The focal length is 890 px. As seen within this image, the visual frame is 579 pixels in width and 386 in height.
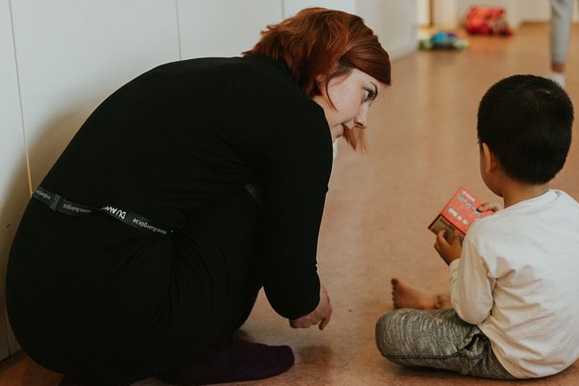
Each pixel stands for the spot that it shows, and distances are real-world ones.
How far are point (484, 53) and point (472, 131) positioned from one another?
1964 mm

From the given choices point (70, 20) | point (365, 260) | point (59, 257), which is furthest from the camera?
point (365, 260)

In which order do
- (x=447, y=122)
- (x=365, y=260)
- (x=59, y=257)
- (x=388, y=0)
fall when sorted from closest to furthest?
(x=59, y=257) < (x=365, y=260) < (x=447, y=122) < (x=388, y=0)

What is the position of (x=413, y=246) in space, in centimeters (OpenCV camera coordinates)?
(29, 13, 211)

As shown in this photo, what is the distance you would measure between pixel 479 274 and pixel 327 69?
15.9 inches

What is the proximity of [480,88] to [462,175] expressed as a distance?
1.39 meters

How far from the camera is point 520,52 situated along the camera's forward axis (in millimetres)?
4992

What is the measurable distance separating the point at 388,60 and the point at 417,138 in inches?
67.7

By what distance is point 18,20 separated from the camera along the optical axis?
1.46 m

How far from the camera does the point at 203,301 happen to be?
138 centimetres

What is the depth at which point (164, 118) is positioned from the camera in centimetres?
133

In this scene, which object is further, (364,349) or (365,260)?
(365,260)

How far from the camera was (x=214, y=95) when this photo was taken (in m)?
1.33

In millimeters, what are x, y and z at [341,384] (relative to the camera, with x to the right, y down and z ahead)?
(87, 321, 1493)

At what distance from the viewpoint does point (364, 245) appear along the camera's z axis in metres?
2.12

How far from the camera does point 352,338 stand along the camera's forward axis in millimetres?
1665

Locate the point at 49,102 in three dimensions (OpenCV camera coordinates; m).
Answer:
(-0.42, -0.16, 1.56)

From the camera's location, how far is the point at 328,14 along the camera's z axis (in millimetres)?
1445

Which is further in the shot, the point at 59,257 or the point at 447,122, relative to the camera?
the point at 447,122

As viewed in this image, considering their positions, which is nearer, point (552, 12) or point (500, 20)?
point (552, 12)

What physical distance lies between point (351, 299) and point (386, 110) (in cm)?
194

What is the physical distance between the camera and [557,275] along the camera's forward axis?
140 cm

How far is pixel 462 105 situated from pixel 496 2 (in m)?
2.66
